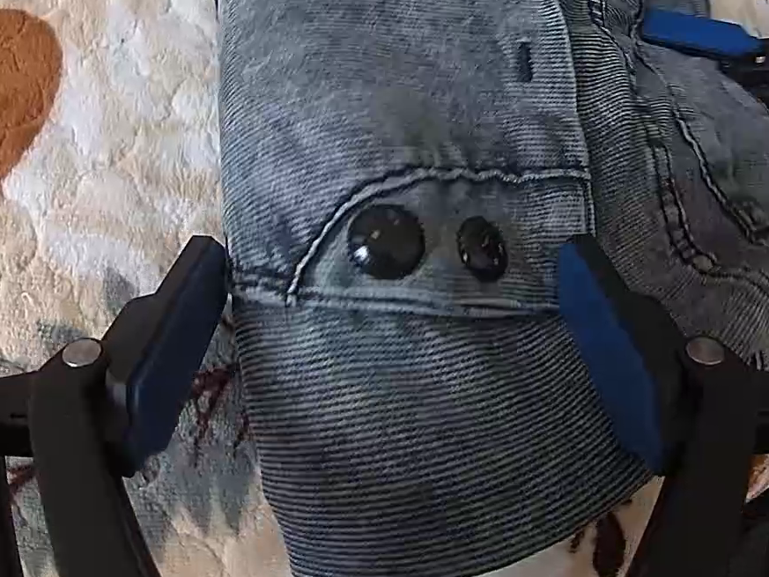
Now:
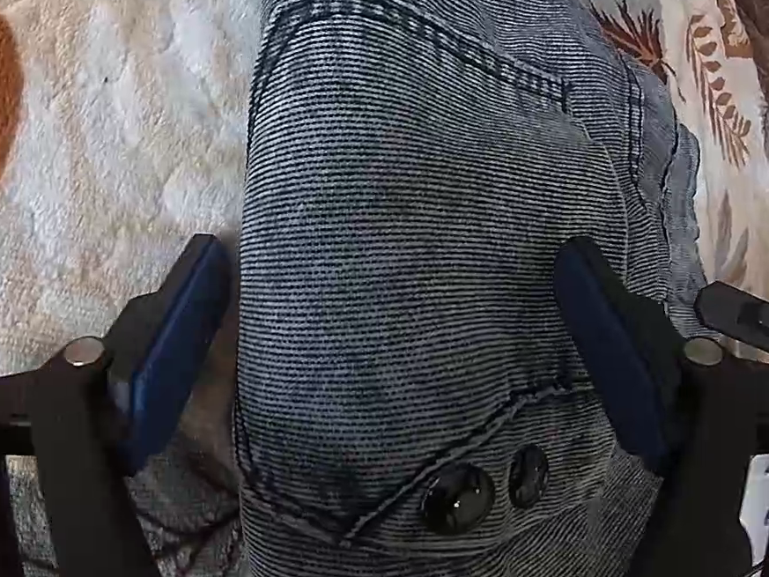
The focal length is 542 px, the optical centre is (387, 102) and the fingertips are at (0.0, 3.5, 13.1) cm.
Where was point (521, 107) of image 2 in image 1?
out of view
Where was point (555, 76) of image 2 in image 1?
out of view
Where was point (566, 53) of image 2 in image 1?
out of view
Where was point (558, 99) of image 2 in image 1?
out of view
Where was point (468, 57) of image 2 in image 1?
out of view
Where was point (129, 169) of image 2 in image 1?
[144, 90]
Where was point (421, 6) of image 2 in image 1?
out of view
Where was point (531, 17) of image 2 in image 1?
out of view
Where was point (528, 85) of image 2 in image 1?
out of view
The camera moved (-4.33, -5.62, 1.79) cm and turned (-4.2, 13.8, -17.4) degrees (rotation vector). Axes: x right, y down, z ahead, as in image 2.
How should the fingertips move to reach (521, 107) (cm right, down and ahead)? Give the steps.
Match in image 1: out of view, so can't triangulate
Estimated depth: about 12.4 cm
Right of the camera = (x - centre x) * depth / focal length = (521 - 387) * 12.4 / 542 = 3.1 cm
Down from the camera = (y - centre y) * depth / focal length = (107 - 102) * 12.4 / 542 = 0.1 cm
Offset = (right, down, depth) - fingertips = (3.1, 0.1, 12.4) - (0.0, 3.5, 13.1) = (3.1, -3.4, -0.7) cm
Between the fingers? no
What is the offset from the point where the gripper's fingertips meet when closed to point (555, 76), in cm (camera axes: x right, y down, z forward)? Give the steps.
Match in image 1: out of view, so can't triangulate
Estimated depth: about 13.7 cm
Right of the camera: about 4.4 cm
Down from the camera: about -0.7 cm
Offset = (right, down, depth) - fingertips = (4.4, -0.7, 13.7) - (0.0, 3.5, 13.1) = (4.4, -4.2, 0.6) cm
Between the fingers? no
